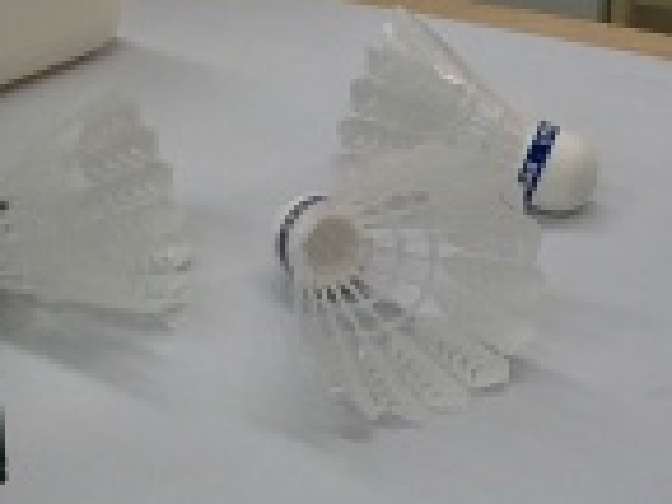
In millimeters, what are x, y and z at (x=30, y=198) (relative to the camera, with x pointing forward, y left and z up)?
(264, 79, 14)

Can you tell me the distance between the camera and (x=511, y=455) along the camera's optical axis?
221mm

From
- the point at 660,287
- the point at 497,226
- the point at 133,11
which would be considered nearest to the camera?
the point at 497,226

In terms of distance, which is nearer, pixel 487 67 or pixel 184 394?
pixel 184 394

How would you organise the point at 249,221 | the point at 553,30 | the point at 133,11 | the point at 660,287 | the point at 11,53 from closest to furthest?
1. the point at 660,287
2. the point at 249,221
3. the point at 11,53
4. the point at 553,30
5. the point at 133,11

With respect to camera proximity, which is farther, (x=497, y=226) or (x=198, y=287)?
(x=198, y=287)

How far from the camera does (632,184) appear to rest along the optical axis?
33.1cm

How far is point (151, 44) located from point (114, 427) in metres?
0.29

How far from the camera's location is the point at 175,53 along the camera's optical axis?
1.550ft

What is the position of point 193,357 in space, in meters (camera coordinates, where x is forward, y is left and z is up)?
(0.260, 0.036, -0.027)

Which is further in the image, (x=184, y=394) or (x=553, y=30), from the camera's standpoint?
(x=553, y=30)

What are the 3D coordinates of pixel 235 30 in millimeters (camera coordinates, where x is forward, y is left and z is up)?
(502, 49, 110)

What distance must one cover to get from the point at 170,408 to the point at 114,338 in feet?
0.12

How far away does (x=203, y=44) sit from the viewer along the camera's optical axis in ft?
1.59

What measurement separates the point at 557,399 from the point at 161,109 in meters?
0.23

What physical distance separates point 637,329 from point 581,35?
251 mm

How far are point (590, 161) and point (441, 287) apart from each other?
0.09 meters

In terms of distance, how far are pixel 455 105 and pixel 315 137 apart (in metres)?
0.08

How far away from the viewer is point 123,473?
223 mm

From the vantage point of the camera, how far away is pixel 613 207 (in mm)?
319

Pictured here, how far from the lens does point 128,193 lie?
273 mm

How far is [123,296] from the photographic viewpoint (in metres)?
0.27

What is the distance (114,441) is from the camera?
0.23 m
